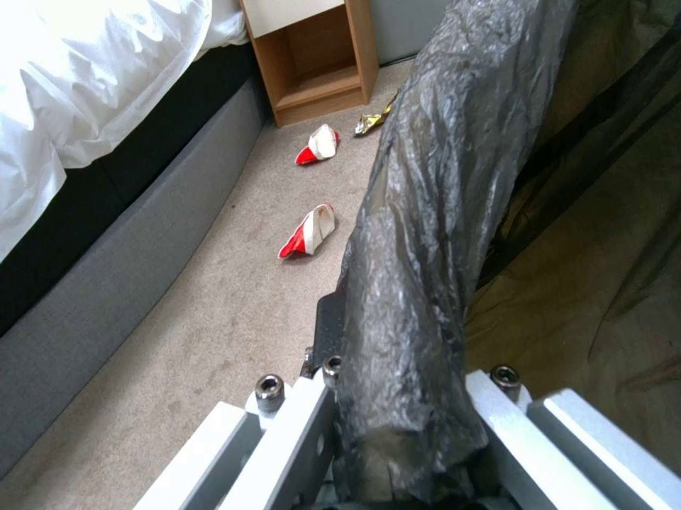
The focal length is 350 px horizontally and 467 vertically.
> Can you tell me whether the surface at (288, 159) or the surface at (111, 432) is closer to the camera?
surface at (111, 432)
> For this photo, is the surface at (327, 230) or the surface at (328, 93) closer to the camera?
surface at (327, 230)
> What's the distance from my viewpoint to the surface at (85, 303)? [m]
0.668
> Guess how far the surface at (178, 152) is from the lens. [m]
0.861
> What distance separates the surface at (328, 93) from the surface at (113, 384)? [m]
0.929
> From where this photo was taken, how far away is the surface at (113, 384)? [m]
0.674
